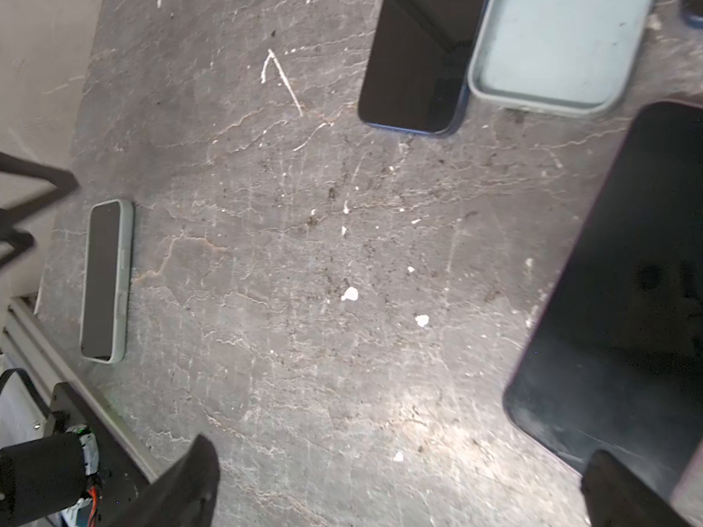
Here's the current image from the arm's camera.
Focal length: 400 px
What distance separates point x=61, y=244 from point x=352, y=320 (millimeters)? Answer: 452 millimeters
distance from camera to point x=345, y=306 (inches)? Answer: 9.9 inches
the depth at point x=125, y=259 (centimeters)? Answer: 41.7 centimeters
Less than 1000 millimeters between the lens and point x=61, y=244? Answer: Yes
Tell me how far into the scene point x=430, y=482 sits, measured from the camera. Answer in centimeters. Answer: 20.9 centimeters
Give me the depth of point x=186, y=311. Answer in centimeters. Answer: 35.7 centimeters
